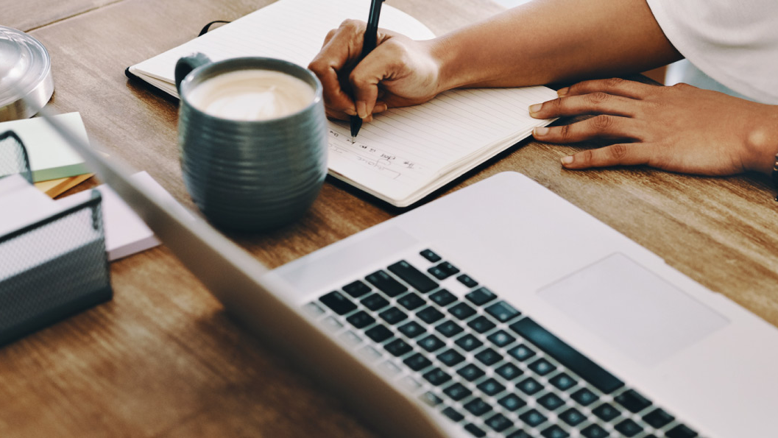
Estimate how far from the lens the gray mug at x=249, y=152 is.
A. 44.3 in B. 23.3 in
B. 23.3 in
Tell me how far into the scene the keyboard key at x=567, y=355 sits, measured from the camera.
A. 22.5 in B. 6.1 in C. 11.7 in
A. 22.5 in
i need the depth for the notebook page at x=431, y=137
A. 30.0 in B. 59.0 in C. 15.3 in D. 115.7 in
A. 30.0 in
Find the distance between the point at x=581, y=272 and the camera.
A. 25.0 in B. 12.6 in
A. 25.0 in
i need the depth for the sticky note at x=37, y=149
A. 3.3 in B. 13.3 in C. 26.6 in D. 6.6 in
C. 26.6 in
For this photo, is the point at x=235, y=350 or the point at x=140, y=129 closer to the camera?
A. the point at x=235, y=350 B. the point at x=140, y=129
A. the point at x=235, y=350
Estimate the real-world distance between the notebook page at x=431, y=137 and the sticky note at x=37, y=149.
A. 17.2 in B. 10.2 in
B. 10.2 in
